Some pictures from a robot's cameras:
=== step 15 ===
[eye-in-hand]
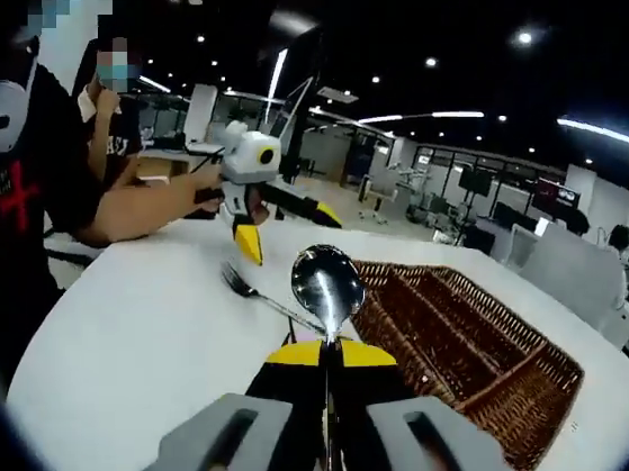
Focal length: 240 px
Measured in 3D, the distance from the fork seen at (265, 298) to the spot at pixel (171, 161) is 183.0 cm.
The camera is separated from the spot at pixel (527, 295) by 49.1 cm.
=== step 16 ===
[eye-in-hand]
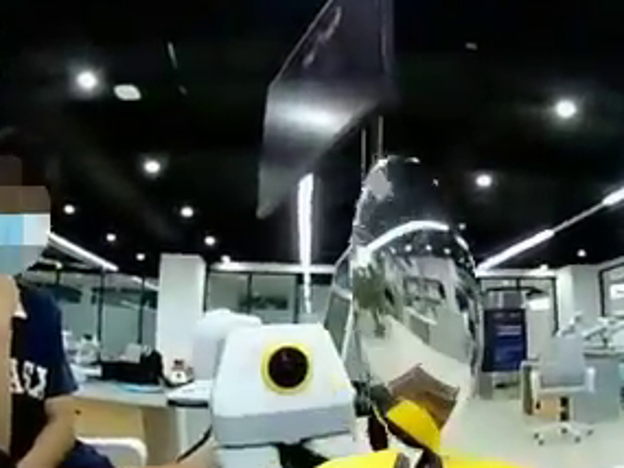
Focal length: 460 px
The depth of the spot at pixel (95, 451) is 86.7 cm.
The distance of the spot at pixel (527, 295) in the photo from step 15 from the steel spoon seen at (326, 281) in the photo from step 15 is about 74.5 cm.
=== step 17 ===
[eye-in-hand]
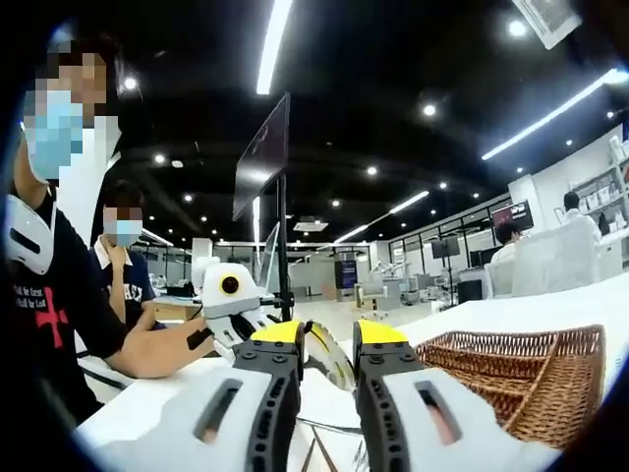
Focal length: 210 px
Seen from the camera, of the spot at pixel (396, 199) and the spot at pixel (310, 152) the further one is the spot at pixel (396, 199).
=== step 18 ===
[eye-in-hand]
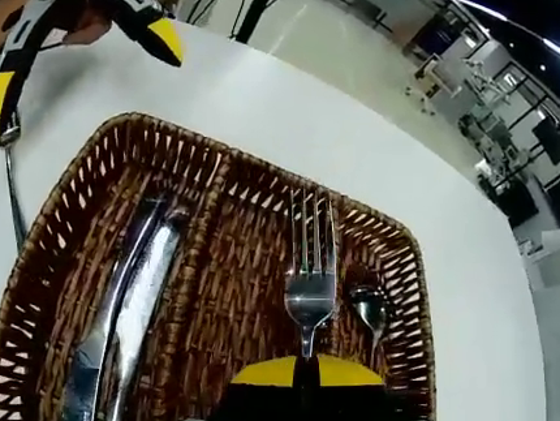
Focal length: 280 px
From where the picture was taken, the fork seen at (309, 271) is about 13.8 cm away.
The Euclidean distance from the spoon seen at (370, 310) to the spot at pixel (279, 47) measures 279.8 cm.
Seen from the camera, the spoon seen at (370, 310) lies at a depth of 19.3 cm.
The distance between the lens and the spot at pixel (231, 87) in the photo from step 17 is 173.5 cm.
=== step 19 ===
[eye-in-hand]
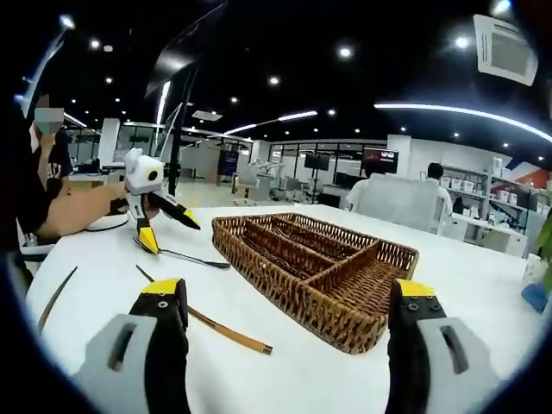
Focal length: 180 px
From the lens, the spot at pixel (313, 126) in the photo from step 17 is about 258.3 cm away.
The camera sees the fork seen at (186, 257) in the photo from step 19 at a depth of 27.3 cm.
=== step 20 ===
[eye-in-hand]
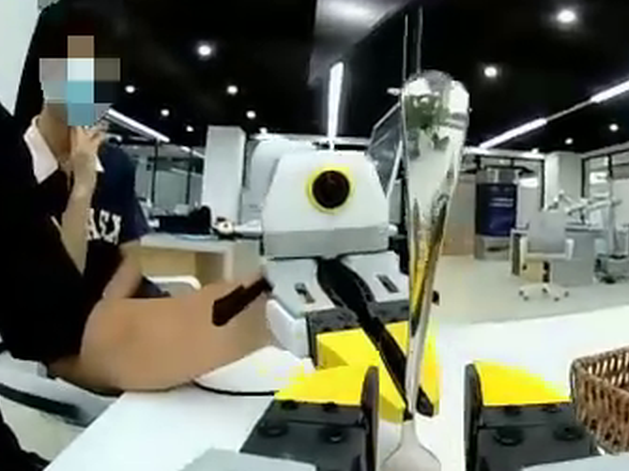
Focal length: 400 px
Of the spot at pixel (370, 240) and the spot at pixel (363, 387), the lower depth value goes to the spot at pixel (363, 387).
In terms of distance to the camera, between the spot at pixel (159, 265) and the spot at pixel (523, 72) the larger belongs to the spot at pixel (523, 72).
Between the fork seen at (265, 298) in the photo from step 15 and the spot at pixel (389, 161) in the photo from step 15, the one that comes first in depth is the fork seen at (265, 298) in the photo from step 15.
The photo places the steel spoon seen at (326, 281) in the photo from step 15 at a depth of 13.6 cm.
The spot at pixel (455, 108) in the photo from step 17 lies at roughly 211.2 cm from the camera.
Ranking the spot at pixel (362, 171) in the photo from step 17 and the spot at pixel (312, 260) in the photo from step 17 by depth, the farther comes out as the spot at pixel (312, 260) in the photo from step 17.
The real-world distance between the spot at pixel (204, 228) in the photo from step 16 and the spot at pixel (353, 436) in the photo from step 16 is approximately 586.5 cm.
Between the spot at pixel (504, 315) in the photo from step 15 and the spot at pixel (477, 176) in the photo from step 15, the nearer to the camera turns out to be the spot at pixel (504, 315) in the photo from step 15.
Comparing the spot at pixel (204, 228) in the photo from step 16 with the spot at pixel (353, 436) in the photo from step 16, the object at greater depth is the spot at pixel (204, 228) in the photo from step 16.
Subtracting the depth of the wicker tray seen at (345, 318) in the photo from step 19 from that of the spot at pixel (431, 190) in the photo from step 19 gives 59.4 cm.
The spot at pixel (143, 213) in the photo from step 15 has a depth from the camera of 32.5 cm.
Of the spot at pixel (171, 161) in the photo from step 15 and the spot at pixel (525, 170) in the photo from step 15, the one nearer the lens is the spot at pixel (171, 161) in the photo from step 15.
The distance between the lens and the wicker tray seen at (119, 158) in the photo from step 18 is 17.5 cm.
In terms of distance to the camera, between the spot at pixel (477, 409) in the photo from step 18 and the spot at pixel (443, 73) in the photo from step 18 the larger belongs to the spot at pixel (443, 73) in the photo from step 18.
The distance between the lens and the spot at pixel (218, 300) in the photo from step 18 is 16.2 cm.
